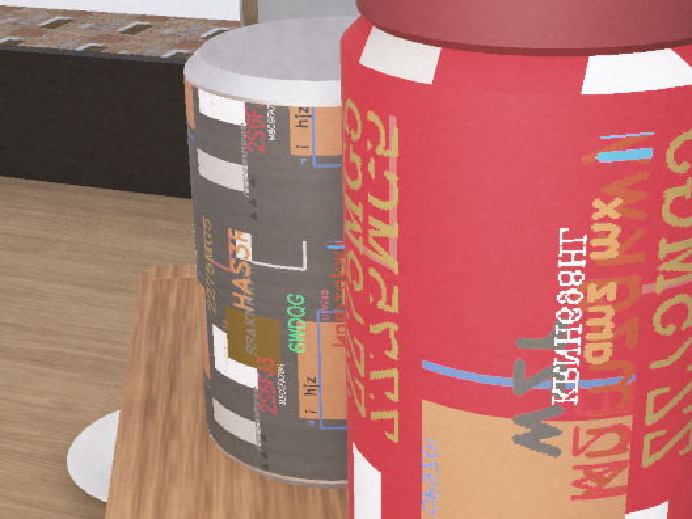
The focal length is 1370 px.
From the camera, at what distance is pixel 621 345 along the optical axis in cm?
24.8

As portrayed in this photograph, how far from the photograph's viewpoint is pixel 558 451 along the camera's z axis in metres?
0.255

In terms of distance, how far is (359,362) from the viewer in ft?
0.906

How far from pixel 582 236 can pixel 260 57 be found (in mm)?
126

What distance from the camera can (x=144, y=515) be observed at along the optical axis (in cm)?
34.9

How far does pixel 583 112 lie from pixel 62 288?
0.988 metres

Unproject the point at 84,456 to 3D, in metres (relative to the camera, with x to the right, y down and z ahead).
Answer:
(-0.171, 0.129, 0.890)

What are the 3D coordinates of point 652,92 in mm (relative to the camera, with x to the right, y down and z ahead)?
(51, -28, 230)

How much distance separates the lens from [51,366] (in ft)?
3.412

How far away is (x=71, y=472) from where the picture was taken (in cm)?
86.7

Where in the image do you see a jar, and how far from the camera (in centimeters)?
(543,260), 24.1 centimeters

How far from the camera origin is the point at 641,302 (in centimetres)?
24.6

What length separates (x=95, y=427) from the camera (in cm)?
92.0
